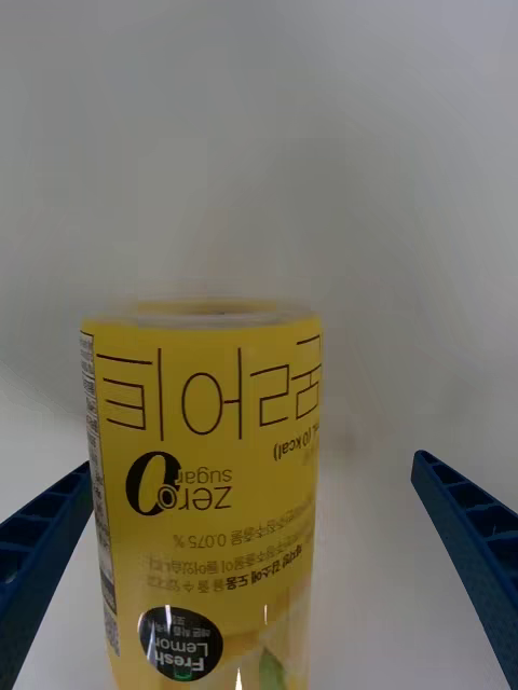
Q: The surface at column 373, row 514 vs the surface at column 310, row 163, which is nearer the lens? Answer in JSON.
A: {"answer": "surface at column 310, row 163"}
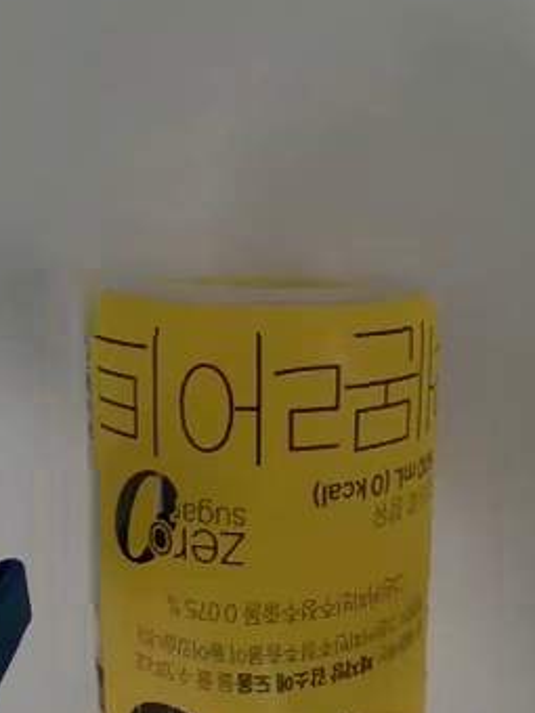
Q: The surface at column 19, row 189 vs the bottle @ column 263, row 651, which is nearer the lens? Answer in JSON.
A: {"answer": "bottle @ column 263, row 651"}
